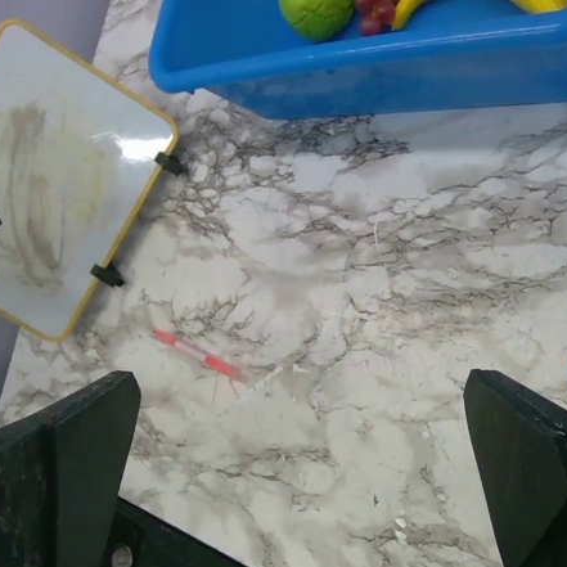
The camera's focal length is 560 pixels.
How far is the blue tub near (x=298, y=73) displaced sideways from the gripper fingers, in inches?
0.4 inches left
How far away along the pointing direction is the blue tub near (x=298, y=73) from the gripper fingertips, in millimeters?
305 millimeters
